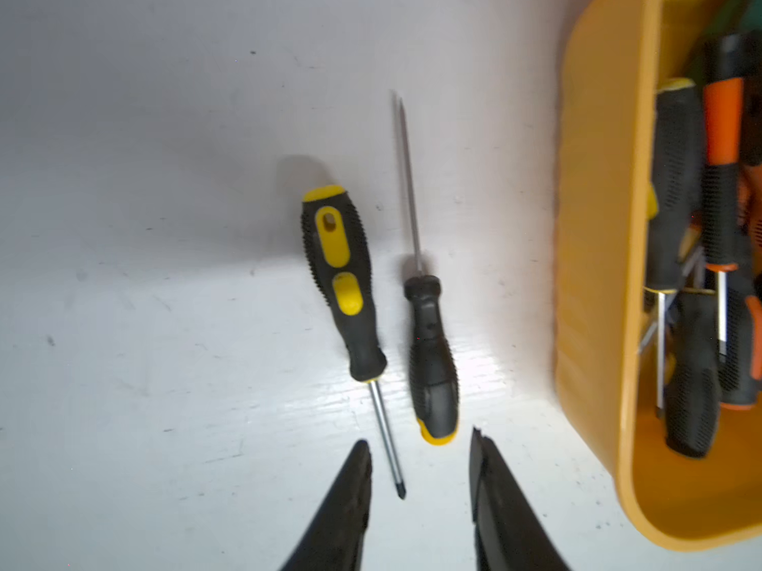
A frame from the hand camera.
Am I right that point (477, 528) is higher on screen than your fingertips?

no

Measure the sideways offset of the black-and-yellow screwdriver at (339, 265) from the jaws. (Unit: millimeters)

33 left

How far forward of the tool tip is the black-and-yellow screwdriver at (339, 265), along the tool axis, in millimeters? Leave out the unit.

58

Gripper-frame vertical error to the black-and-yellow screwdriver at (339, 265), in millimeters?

24 up

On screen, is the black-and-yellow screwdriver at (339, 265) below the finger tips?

no

